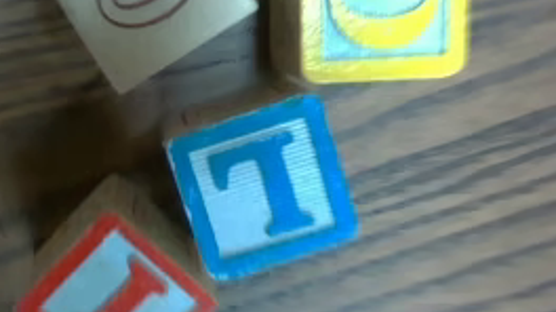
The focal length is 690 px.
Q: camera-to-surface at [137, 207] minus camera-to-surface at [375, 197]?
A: -2.6 cm
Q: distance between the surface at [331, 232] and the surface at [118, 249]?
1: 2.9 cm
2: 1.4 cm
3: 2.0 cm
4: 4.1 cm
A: 4: 4.1 cm
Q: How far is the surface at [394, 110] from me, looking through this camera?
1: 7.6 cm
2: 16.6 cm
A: 2: 16.6 cm
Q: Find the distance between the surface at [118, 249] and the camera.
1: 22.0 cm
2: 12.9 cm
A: 2: 12.9 cm
